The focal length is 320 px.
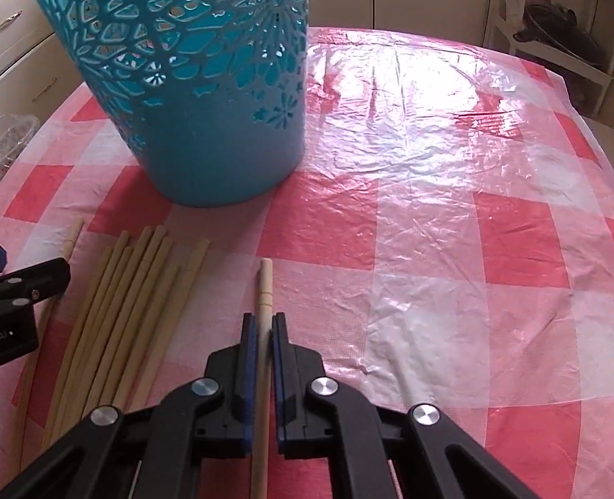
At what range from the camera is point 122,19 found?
0.070 meters

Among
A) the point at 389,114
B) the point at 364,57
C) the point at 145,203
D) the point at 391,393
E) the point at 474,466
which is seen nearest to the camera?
the point at 474,466

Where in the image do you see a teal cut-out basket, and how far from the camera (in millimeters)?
(187, 50), 87 millimeters

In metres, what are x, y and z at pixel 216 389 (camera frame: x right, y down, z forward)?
(-0.022, 0.036, 0.076)

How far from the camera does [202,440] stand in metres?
0.063

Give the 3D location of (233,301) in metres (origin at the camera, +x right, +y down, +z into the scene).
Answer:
(-0.032, 0.023, 0.138)

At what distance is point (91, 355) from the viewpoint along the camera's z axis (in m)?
0.120

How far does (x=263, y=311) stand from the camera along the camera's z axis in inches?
5.19

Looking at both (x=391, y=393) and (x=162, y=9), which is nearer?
(x=162, y=9)

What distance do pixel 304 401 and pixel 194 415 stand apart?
2.9cm

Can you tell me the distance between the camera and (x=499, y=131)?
0.630 feet

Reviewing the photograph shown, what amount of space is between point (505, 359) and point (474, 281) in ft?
0.129

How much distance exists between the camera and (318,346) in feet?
0.413

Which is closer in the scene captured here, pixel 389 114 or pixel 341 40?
pixel 389 114

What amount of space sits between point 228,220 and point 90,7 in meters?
0.119

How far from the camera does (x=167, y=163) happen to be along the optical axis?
136 millimetres

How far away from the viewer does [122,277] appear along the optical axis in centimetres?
14.3

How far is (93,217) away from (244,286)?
0.111 m
